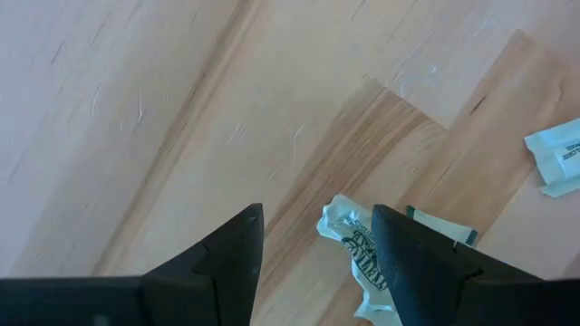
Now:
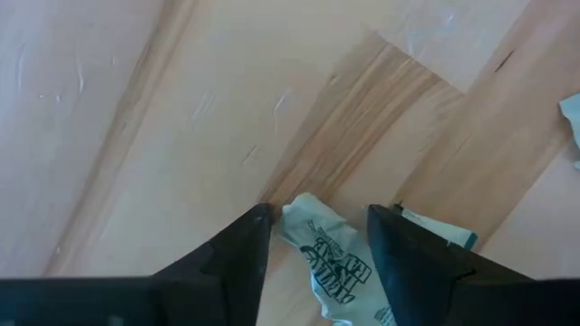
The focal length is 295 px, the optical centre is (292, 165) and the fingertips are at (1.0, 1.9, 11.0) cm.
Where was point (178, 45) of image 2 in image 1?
[218, 87]
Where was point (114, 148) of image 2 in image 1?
[162, 166]
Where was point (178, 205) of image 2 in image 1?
[211, 212]
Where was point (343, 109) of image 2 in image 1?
[349, 138]
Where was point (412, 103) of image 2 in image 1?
[405, 135]
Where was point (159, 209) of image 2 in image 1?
[196, 216]
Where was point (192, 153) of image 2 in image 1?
[225, 171]
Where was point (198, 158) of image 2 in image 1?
[231, 175]
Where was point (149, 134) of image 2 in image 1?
[191, 155]
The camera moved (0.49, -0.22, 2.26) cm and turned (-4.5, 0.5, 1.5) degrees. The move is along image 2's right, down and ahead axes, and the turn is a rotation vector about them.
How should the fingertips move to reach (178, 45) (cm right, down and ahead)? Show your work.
Match in image 1: (218, 87)
Lens distortion: small
Corrected for the turn = (218, 87) rotated by (4.5, -0.5, -1.5) degrees = (211, 63)
Shift in x = 211 - 178 = 33 px
Pixels from centre = 211 - 292 = -81 px
Depth = (focal length · move right - pixels from centre · move ahead) / shift = (295 · 0.49 - (-81) · 2.26) / 33 = (144.55 - (-183.06)) / 33 = 327.61 / 33 = 9.9 cm
Right of the camera = (x - centre x) · depth / focal length = (178 - 292) · 9.9 / 295 = -3.8 cm
Down from the camera = (y - centre y) · depth / focal length = (45 - 165) · 9.9 / 295 = -4.0 cm
Offset = (right, down, depth) - fingertips = (-3.8, -4.0, 9.9) - (1.0, 1.9, 11.0) = (-4.8, -5.9, -1.1) cm
Is that point where the fingertips would close? no
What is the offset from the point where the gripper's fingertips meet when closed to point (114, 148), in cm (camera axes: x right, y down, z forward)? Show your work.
Match in image 1: (162, 166)
Lens distortion: small
Corrected for the turn = (162, 166) rotated by (4.5, -0.5, -1.5) degrees = (158, 146)
Shift in x = 158 - 114 = 44 px
Pixels from centre = 158 - 292 = -134 px
Depth = (focal length · move right - pixels from centre · move ahead) / shift = (295 · 0.49 - (-134) · 2.26) / 44 = (144.55 - (-302.84)) / 44 = 447.39 / 44 = 10.2 cm
Right of the camera = (x - centre x) · depth / focal length = (114 - 292) · 10.2 / 295 = -6.2 cm
Down from the camera = (y - centre y) · depth / focal length = (148 - 165) · 10.2 / 295 = -0.6 cm
Offset = (right, down, depth) - fingertips = (-6.2, -0.6, 10.2) - (1.0, 1.9, 11.0) = (-7.2, -2.5, -0.8) cm
Is that point where the fingertips would close? no
